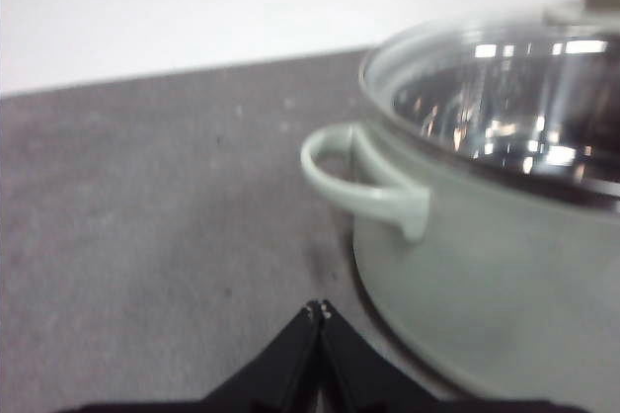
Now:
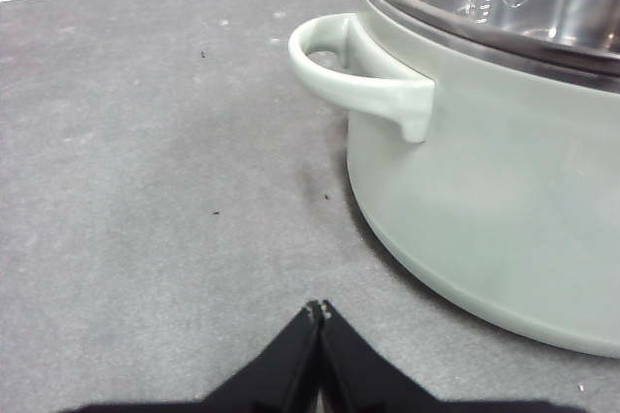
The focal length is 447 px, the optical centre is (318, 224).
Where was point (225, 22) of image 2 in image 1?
[239, 109]
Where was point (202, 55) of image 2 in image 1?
[218, 141]
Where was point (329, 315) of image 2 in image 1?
on the gripper
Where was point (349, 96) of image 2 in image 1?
[355, 202]
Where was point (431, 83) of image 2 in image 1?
[427, 195]
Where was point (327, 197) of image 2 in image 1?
[334, 277]
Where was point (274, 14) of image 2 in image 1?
[285, 101]
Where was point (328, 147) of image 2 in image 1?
[334, 228]
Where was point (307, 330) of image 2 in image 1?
on the gripper
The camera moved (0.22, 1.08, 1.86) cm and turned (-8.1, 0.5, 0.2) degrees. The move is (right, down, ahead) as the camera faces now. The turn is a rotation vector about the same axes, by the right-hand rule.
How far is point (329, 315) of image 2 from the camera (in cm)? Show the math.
Same point in image 1: it moves with the camera, so can't triangulate
Depth ≈ 11.8 cm
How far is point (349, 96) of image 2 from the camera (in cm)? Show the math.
Same point in image 1: (355, 202)
Lens distortion: small
With the camera's turn undone = (355, 202) rotated by (8.1, -0.5, -0.2) degrees = (351, 138)
Parallax in y = 138 - 96 = 42 px
Pixels from centre = 138 - 224 = -86 px
Depth = (focal length · move down - pixels from centre · move ahead) / parallax = (447 · 1.08 - (-86) · 1.86) / 42 = (482.76 - (-159.96)) / 42 = 642.72 / 42 = 15.3 cm
